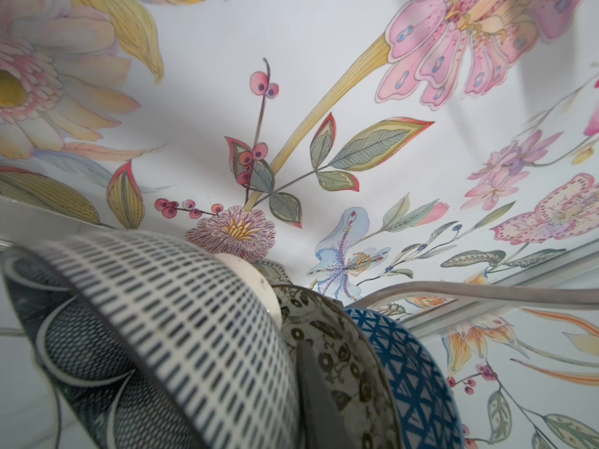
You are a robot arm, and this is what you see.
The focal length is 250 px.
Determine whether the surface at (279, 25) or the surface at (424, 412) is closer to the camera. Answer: the surface at (279, 25)
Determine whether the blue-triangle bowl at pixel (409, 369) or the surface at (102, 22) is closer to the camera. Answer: the surface at (102, 22)
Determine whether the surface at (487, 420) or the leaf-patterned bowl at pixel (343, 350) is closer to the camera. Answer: the leaf-patterned bowl at pixel (343, 350)
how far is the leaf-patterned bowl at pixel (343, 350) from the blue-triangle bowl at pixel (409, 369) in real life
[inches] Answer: 1.9 inches
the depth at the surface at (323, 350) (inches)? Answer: 6.4 inches
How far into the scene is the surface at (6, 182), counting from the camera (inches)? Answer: 5.7 inches
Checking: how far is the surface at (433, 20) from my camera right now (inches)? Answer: 6.0 inches
